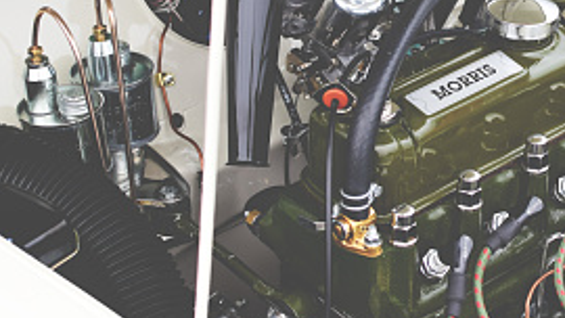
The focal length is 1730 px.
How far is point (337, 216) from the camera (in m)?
1.367
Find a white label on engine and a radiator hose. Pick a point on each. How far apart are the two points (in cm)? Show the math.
White label on engine: at (463, 82), depth ≈ 142.6 cm
Radiator hose: at (386, 78), depth ≈ 133.5 cm
Gap in the image plane ≈ 5.9 cm
Depth gap = 142.6 − 133.5 = 9.1 cm
Straight-line distance = √(gap in the image plane² + depth gap²) = √(5.9² + 9.1²) = 10.8 cm
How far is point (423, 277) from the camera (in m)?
1.405
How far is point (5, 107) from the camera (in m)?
1.442
